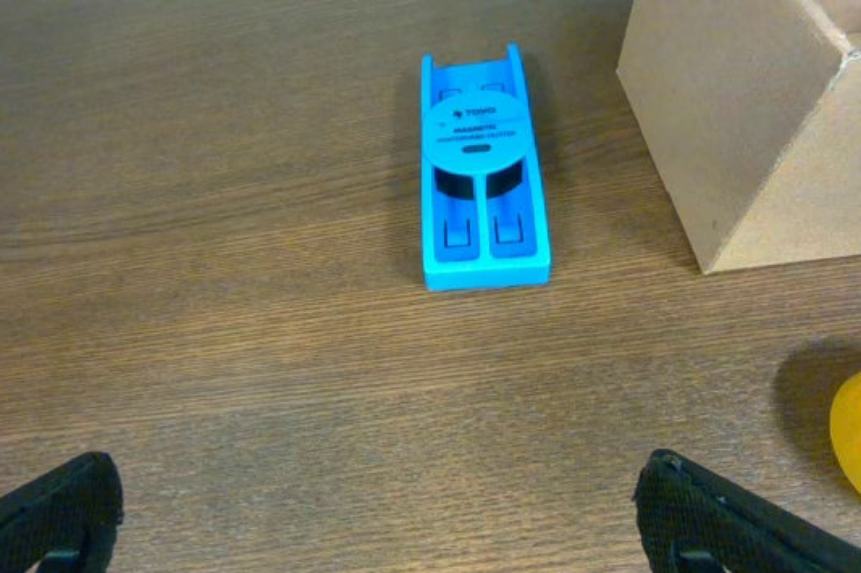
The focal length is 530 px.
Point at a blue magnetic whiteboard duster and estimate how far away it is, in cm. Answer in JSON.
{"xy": [485, 218], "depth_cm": 22.4}
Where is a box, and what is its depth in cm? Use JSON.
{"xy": [761, 78], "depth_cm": 16.5}
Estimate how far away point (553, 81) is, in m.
0.29
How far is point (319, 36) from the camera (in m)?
0.35
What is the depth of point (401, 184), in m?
0.27
